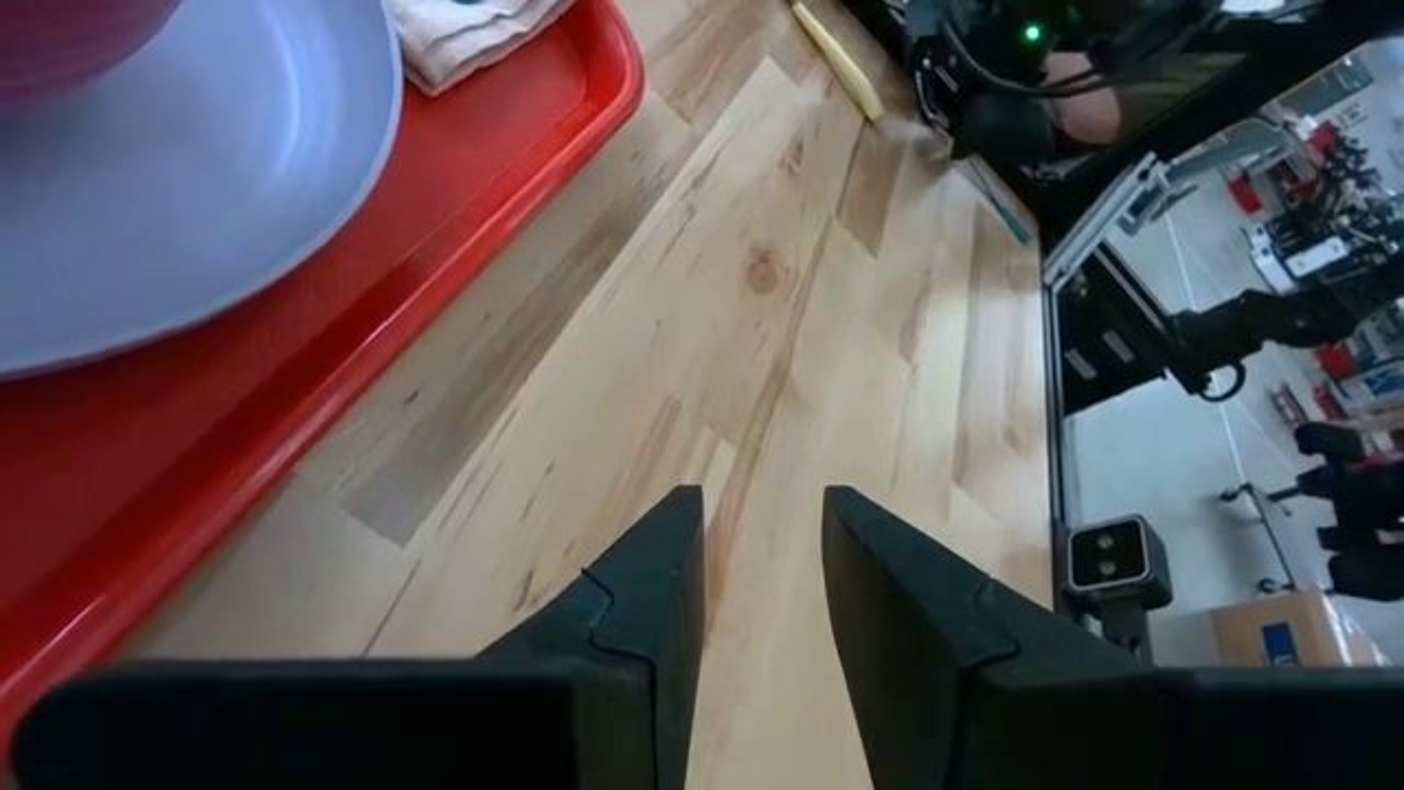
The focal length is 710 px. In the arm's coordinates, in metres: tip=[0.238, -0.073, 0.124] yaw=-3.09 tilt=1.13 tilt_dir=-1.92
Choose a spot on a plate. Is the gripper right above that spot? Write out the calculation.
Plate: at (191, 172)
Going straight down, the gripper lands at: (438, 691)
Gap right in the image ≈ -0.107 m
Gap up in the image ≈ 0.122 m
Image right, in the arm's axes = (cos(yaw), sin(yaw)) = (cos(-3.09), sin(-3.09)) = (-0.999, -0.052)
Image up, in the arm's axes = (-sin(yaw), cos(yaw)) = (0.052, -0.999)
Move = gap right * image right + gap up * image up = -0.107 * (-0.999, -0.052) + 0.122 * (0.052, -0.999) = (0.113, -0.116) m
New position = tip + move = (0.238, -0.073) + (0.113, -0.116) = (0.351, -0.189) m
Length of the move = sqrt(0.113^2 + (-0.116)^2) = 0.162 m
Lined up (within 0.02 m)? 0.162 >= 0.02, so no
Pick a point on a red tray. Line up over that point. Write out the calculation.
Red tray: at (154, 437)
Going straight down, the gripper lands at: (438, 691)
Gap right in the image ≈ -0.085 m
Gap up in the image ≈ 0.046 m
Image right, in the arm's axes = (cos(yaw), sin(yaw)) = (cos(-3.09), sin(-3.09)) = (-0.999, -0.052)
Image up, in the arm's axes = (-sin(yaw), cos(yaw)) = (0.052, -0.999)
Move = gap right * image right + gap up * image up = -0.085 * (-0.999, -0.052) + 0.046 * (0.052, -0.999) = (0.087, -0.042) m
New position = tip + move = (0.238, -0.073) + (0.087, -0.042) = (0.325, -0.115) m
Length of the move = sqrt(0.087^2 + (-0.042)^2) = 0.097 m
Already lined up (within 0.02 m)? 0.097 >= 0.02, so no
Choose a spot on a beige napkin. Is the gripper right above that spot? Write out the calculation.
Beige napkin: at (461, 36)
Going straight down, the gripper lands at: (438, 691)
Gap right in the image ≈ -0.058 m, ignoring height (the point only appears right of the landing spot because of the viewpoint)
Gap up in the image ≈ 0.237 m
Image right, in the arm's axes = (cos(yaw), sin(yaw)) = (cos(-3.09), sin(-3.09)) = (-0.999, -0.052)
Image up, in the arm's axes = (-sin(yaw), cos(yaw)) = (0.052, -0.999)
Move = gap right * image right + gap up * image up = -0.058 * (-0.999, -0.052) + 0.237 * (0.052, -0.999) = (0.070, -0.234) m
New position = tip + move = (0.238, -0.073) + (0.070, -0.234) = (0.308, -0.307) m
Length of the move = sqrt(0.070^2 + (-0.234)^2) = 0.244 m
Lined up (within 0.02 m)? 0.244 >= 0.02, so no
